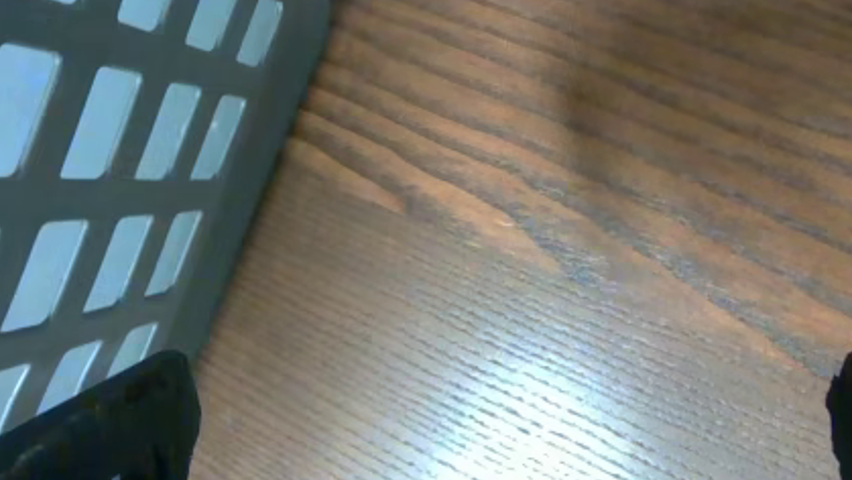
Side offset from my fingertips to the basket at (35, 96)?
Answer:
Left 85 mm.
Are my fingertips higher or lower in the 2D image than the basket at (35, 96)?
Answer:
Lower.
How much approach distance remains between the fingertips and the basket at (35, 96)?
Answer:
Approximately 41 mm.
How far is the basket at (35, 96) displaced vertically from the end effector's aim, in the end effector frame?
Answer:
Up 30 mm.
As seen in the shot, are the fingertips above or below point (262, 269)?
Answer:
Below.
